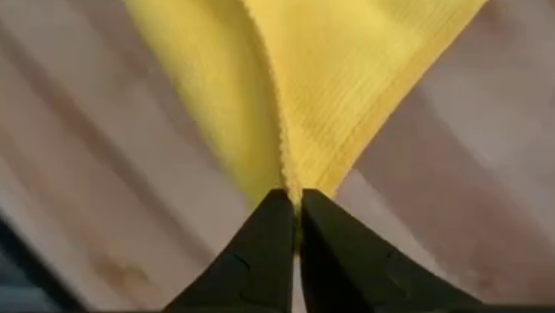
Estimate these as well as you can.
Tell me how far into the scene the point at (98,274) sits, measured from the camera. Measure in metres. Answer in JSON.
Answer:
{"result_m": 0.275}
Tell me how far into the scene the point at (301,64) sits, measured from the camera. Measure in metres. Answer in JSON.
Answer:
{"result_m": 0.168}
Tell me how far into the scene the point at (52,252) sits, measured from the camera. Measure in metres. Answer in JSON.
Answer:
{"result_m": 0.278}
Tell me how far into the scene the point at (470,63) sits, measured from the camera. Measure in metres. Answer in JSON.
Answer:
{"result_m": 0.192}
Tell me how far into the scene the point at (390,295) sits, measured from the camera. Measure in metres. Answer in JSON.
Answer:
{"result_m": 0.063}
Tell me how far into the scene the point at (161,103) sits, measured from the camera. Measure in metres. Answer in JSON.
Answer:
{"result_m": 0.229}
